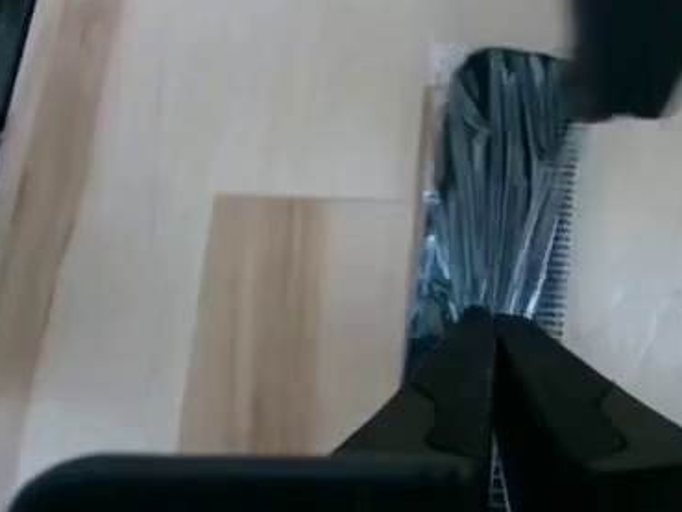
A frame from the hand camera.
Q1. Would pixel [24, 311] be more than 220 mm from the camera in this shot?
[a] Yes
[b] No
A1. b

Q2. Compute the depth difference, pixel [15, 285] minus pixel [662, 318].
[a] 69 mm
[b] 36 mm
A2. b

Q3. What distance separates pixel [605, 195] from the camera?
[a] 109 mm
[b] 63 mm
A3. a

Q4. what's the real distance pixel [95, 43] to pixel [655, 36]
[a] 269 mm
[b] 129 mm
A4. b

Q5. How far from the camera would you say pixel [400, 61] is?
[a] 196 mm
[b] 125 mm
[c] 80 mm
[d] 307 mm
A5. b

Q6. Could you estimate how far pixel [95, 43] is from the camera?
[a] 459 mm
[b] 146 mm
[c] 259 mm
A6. b

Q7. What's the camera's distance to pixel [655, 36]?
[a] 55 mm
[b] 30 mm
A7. a

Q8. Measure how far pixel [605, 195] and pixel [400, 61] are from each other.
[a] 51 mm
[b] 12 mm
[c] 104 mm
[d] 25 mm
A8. a

